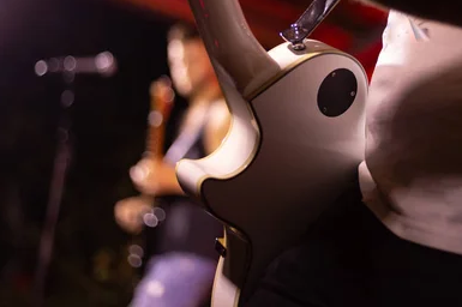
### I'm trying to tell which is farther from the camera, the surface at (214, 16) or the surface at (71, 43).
the surface at (71, 43)

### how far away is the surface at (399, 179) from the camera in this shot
around 0.74 m

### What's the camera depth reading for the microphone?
around 2.24 m

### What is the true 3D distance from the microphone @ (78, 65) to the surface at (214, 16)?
around 1.53 m

